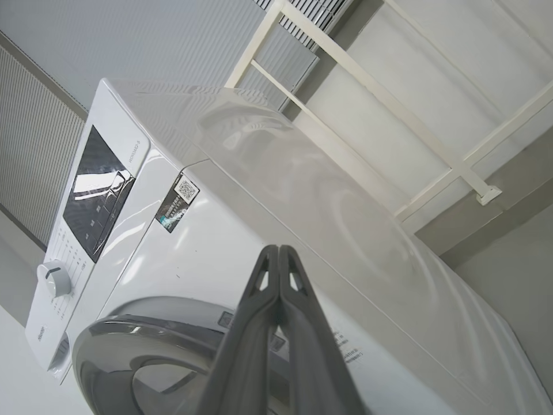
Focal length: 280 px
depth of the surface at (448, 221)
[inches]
About 40.8 in

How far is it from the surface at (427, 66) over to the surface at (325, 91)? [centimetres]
About 32.1 cm

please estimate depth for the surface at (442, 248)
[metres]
About 0.946 m

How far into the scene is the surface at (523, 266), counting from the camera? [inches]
About 29.2 in

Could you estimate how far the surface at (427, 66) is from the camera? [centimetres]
About 89.5 cm

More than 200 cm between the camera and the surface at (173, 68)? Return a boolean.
False

